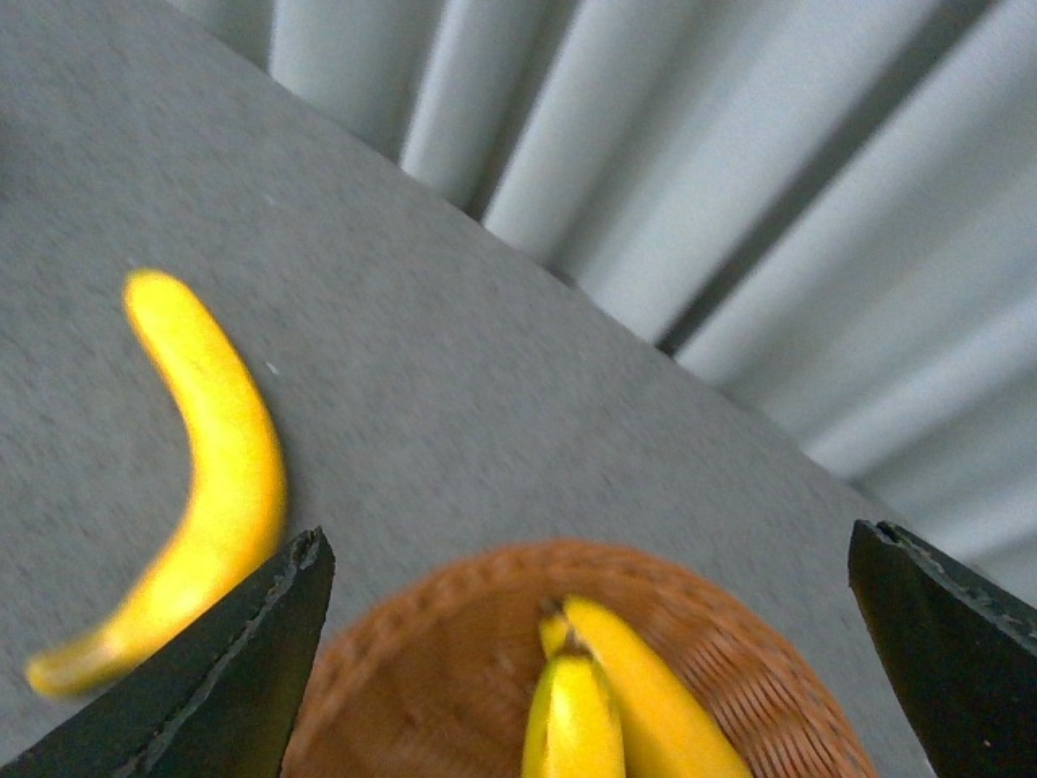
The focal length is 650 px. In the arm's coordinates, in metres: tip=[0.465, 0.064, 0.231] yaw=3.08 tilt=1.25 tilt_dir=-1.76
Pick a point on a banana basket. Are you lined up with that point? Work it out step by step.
Banana basket: pixel (418, 692)
Where the gripper would land if lowered vertically: (347, 761)
Error right in the image ≈ 0.025 m
Error up in the image ≈ 0.029 m
Image right, in the arm's axes = (cos(yaw), sin(yaw)) = (cos(3.08), sin(3.08)) = (-0.998, 0.062)
Image up, in the arm's axes = (-sin(yaw), cos(yaw)) = (-0.062, -0.998)
Move = error right × image right + error up × image up = 0.025 × (-0.998, 0.062) + 0.029 × (-0.062, -0.998) = (-0.027, -0.027) m
Target = tip + move = (0.465, 0.064) + (-0.027, -0.027) = (0.438, 0.037) m
Distance to move = √((-0.027)² + (-0.027)²) = 0.038 m
Lined up (within 0.02 m)? 0.038 ≥ 0.02, so no
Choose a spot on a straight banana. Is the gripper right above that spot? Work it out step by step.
Straight banana: pixel (574, 738)
Where the gripper would land if lowered vertically: (347, 761)
Error right in the image ≈ 0.070 m
Error up in the image ≈ 0.006 m
Image right, in the arm's axes = (cos(yaw), sin(yaw)) = (cos(3.08), sin(3.08)) = (-0.998, 0.062)
Image up, in the arm's axes = (-sin(yaw), cos(yaw)) = (-0.062, -0.998)
Move = error right × image right + error up × image up = 0.070 × (-0.998, 0.062) + 0.006 × (-0.062, -0.998) = (-0.070, -0.002) m
Target = tip + move = (0.465, 0.064) + (-0.070, -0.002) = (0.395, 0.062) m
Distance to move = √((-0.070)² + (-0.002)²) = 0.070 m
Lined up (within 0.02 m)? 0.070 ≥ 0.02, so no
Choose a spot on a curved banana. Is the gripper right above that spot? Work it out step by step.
Curved banana: pixel (229, 534)
Where the gripper would land if lowered vertically: (347, 761)
Error right in the image ≈ -0.062 m
Error up in the image ≈ 0.073 m
Image right, in the arm's axes = (cos(yaw), sin(yaw)) = (cos(3.08), sin(3.08)) = (-0.998, 0.062)
Image up, in the arm's axes = (-sin(yaw), cos(yaw)) = (-0.062, -0.998)
Move = error right × image right + error up × image up = -0.062 × (-0.998, 0.062) + 0.073 × (-0.062, -0.998) = (0.057, -0.077) m
Target = tip + move = (0.465, 0.064) + (0.057, -0.077) = (0.522, -0.013) m
Distance to move = √(0.057² + (-0.077)²) = 0.096 m
Lined up (within 0.02 m)? 0.096 ≥ 0.02, so no
